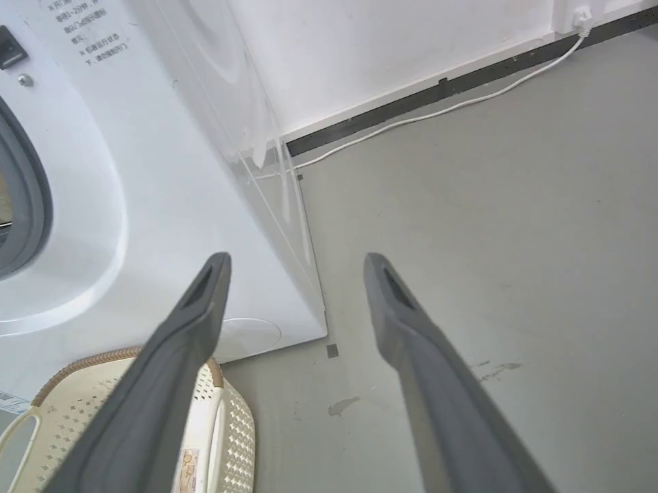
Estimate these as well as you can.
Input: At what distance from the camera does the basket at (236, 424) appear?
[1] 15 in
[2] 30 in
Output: 1
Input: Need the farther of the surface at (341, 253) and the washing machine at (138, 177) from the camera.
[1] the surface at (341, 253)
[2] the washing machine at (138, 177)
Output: 1
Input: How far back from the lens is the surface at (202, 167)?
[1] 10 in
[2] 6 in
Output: 1
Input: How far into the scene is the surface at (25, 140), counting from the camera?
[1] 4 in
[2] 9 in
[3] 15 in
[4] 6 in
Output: 2
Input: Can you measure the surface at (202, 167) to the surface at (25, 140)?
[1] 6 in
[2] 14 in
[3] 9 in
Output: 1
